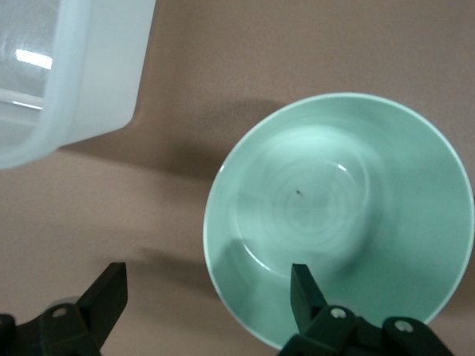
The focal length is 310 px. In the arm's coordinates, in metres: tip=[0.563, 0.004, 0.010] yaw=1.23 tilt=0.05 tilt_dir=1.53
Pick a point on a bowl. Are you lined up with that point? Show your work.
Bowl: pixel (345, 186)
Spot straight below the gripper: (208, 272)
Offset right in the image ~ 0.079 m
Offset up in the image ~ 0.049 m
Image right, in the arm's axes = (cos(yaw), sin(yaw)) = (cos(1.23), sin(1.23)) = (0.334, 0.942)
Image up, in the arm's axes = (-sin(yaw), cos(yaw)) = (-0.942, 0.334)
Move = offset right * image right + offset up * image up = 0.079 * (0.334, 0.942) + 0.049 * (-0.942, 0.334) = (-0.020, 0.091) m
Goal = tip + move = (0.563, 0.004) + (-0.020, 0.091) = (0.543, 0.095) m
Distance to move = sqrt((-0.020)**2 + 0.091**2) = 0.093 m
Lined up (within 0.02 m)? 0.093 >= 0.02, so no
